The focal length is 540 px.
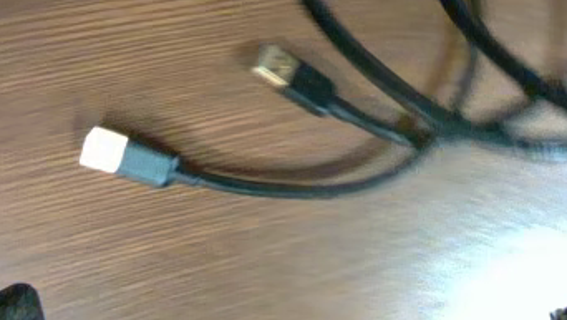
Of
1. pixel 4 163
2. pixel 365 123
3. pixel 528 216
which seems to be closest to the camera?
pixel 4 163

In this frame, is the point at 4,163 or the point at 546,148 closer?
the point at 4,163

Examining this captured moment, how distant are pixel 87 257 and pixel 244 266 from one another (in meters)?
0.058

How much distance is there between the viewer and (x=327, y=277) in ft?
0.726

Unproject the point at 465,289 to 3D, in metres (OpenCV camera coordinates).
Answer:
(0.079, 0.056, 0.234)

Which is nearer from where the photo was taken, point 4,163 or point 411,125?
point 4,163

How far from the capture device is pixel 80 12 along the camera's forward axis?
190 millimetres

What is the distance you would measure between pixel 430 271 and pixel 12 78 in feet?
0.584

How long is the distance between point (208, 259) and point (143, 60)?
0.258 feet

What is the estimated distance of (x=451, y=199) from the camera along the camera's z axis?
8.91 inches

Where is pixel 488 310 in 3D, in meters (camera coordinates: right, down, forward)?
(0.091, 0.067, 0.237)

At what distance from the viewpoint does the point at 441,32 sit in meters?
0.214

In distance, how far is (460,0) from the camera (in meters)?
0.214

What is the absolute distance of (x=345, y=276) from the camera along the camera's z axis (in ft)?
0.730

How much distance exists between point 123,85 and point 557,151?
18.4 cm

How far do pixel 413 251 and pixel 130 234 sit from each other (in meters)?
0.114

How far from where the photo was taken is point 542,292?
241 mm

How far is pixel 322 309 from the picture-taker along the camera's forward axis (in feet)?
0.731

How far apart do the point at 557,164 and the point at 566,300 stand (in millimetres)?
64

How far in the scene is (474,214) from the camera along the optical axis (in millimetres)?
229

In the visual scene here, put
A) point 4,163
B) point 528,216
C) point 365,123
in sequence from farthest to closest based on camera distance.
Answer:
point 528,216, point 365,123, point 4,163

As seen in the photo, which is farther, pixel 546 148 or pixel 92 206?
pixel 546 148

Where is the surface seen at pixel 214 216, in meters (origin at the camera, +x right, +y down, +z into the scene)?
(-0.026, 0.021, 0.209)
